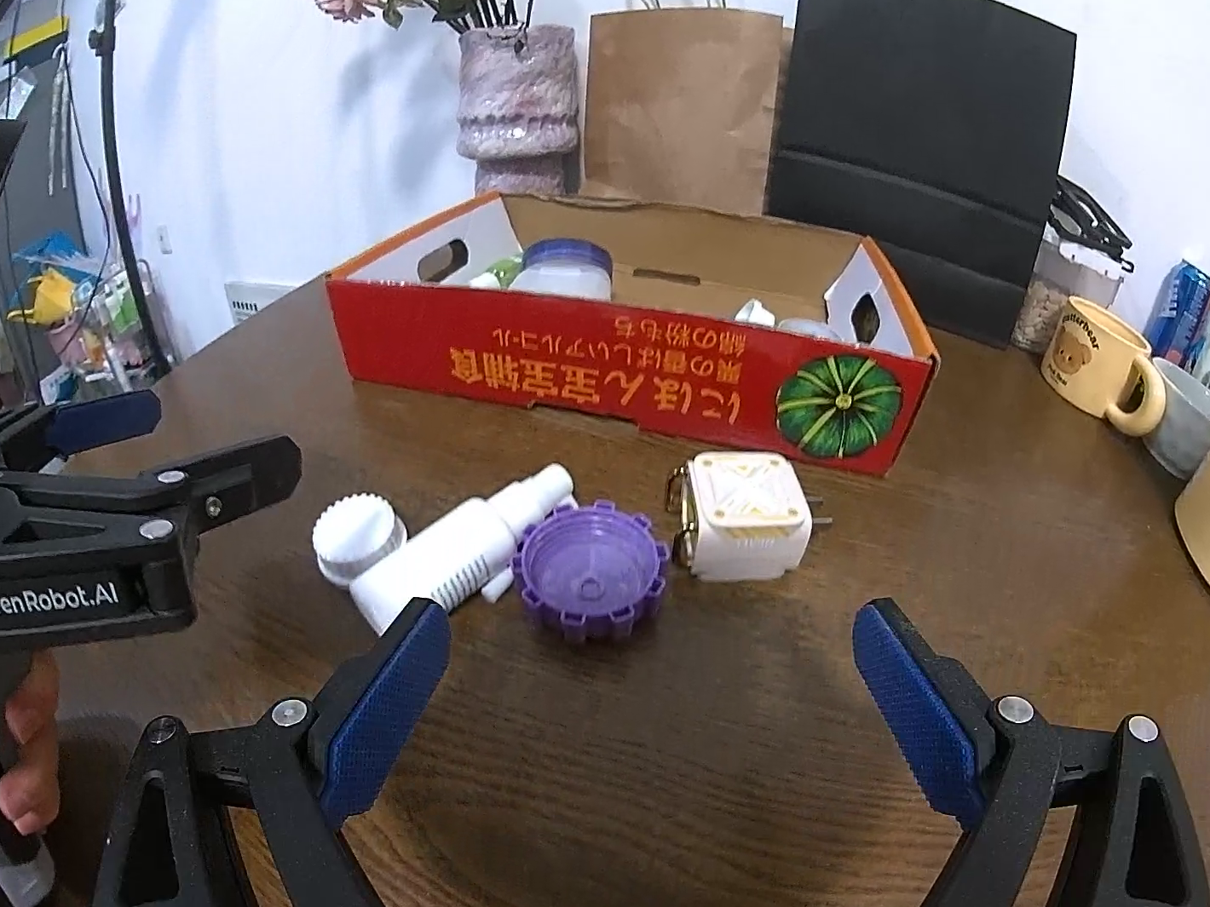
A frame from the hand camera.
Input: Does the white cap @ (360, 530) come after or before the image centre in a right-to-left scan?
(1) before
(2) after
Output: (2) after
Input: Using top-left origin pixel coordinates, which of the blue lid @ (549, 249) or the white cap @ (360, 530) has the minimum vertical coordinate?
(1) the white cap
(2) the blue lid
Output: (2) the blue lid
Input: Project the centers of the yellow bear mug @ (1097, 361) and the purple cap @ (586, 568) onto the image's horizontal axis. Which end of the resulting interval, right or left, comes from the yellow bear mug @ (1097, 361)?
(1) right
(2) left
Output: (1) right
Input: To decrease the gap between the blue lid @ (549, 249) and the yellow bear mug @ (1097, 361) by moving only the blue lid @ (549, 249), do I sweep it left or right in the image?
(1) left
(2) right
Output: (2) right
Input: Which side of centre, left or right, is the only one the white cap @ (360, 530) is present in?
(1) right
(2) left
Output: (2) left
